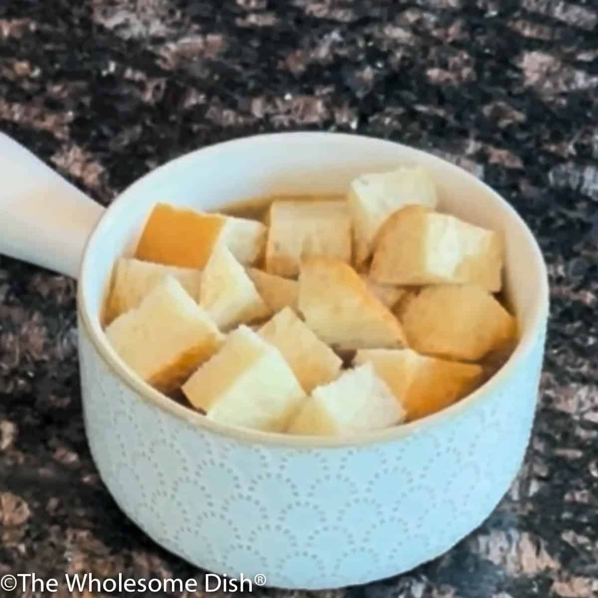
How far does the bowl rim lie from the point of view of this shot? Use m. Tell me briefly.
About 0.481 m from the camera.
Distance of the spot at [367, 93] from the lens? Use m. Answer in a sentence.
The camera is 0.702 m from the spot at [367, 93].
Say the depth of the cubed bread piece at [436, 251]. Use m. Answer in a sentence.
I'd estimate 0.537 m.
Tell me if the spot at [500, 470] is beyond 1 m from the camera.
Nope.
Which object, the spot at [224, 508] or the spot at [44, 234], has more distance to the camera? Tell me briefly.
The spot at [44, 234], I'd say.
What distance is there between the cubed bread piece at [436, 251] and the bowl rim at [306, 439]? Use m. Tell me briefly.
Just about 0.080 m.
